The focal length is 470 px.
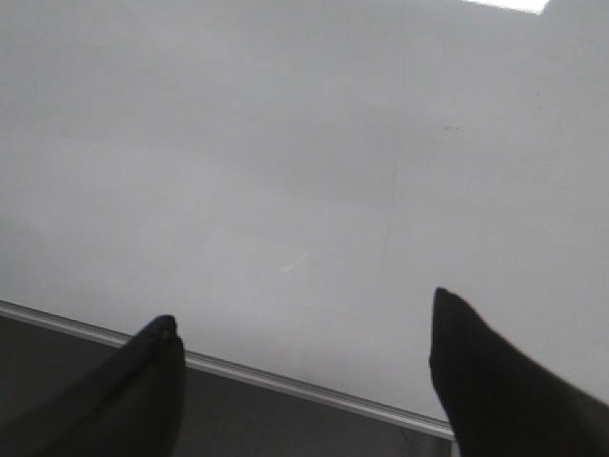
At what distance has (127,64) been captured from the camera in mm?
328

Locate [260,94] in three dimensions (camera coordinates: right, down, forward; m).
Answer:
(-0.028, -0.084, 0.320)

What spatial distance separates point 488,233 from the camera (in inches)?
13.05

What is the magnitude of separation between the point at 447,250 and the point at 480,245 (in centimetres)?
2.2

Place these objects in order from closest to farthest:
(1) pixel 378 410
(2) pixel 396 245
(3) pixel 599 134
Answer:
(3) pixel 599 134, (2) pixel 396 245, (1) pixel 378 410

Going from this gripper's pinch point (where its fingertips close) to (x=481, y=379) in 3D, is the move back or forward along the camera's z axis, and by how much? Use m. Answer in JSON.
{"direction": "back", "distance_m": 0.027}

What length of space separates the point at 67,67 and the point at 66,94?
2.0cm

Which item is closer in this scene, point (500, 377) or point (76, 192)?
point (500, 377)

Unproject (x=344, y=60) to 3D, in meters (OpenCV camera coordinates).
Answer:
(0.028, -0.100, 0.300)

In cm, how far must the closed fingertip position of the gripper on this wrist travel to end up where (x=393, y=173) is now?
22.7

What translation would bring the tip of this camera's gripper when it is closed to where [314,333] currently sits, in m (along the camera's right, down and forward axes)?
(0.008, 0.067, 0.284)

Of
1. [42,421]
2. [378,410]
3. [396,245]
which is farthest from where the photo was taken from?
[378,410]

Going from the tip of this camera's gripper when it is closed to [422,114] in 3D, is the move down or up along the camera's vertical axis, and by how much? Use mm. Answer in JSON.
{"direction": "up", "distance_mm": 99}

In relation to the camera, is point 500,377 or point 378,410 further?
point 378,410

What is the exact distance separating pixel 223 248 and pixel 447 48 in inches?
8.63

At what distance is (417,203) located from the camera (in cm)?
33.2

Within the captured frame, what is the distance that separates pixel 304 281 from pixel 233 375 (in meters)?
0.130

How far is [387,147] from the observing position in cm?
31.9

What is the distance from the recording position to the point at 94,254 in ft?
1.332

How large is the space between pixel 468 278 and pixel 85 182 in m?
0.307

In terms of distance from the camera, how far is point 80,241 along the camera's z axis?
1.319 feet

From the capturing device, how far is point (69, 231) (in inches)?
15.72

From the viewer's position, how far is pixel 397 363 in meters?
0.398

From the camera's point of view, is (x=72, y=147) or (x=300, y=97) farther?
(x=72, y=147)

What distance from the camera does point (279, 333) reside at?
408 mm

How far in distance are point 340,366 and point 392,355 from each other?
0.048 m

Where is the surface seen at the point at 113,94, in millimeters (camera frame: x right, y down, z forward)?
(-135, -88, 340)
